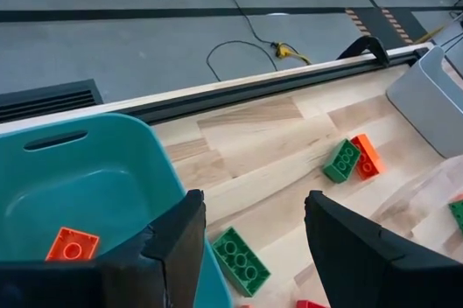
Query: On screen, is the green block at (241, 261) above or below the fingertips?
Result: below
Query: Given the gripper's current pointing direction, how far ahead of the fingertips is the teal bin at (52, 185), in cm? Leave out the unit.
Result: 14.1
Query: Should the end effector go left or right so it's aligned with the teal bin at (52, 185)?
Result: left
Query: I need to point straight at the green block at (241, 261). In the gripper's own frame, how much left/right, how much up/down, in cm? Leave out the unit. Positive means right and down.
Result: (0.1, 14.7)
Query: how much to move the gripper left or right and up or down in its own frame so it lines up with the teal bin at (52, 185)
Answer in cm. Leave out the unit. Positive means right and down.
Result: (-17.8, 6.4)
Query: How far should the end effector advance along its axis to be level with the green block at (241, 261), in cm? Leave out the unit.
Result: 13.8
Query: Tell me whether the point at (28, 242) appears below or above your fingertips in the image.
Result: below
